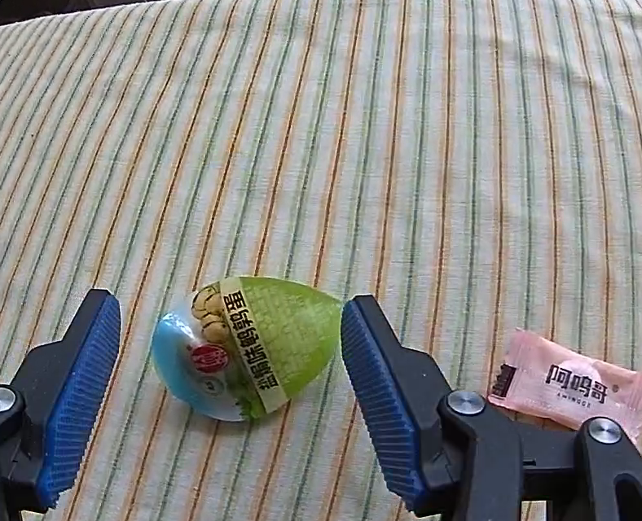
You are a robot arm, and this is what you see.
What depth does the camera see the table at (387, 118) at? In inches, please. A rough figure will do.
Close to 7 in.
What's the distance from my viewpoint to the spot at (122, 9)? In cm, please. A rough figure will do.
It's roughly 21 cm from the lens.
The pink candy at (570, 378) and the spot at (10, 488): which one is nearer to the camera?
That would be the spot at (10, 488).
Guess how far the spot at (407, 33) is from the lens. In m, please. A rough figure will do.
0.18 m or so.
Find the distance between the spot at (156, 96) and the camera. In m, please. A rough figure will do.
Roughly 0.19 m.
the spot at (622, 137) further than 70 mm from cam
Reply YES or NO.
YES
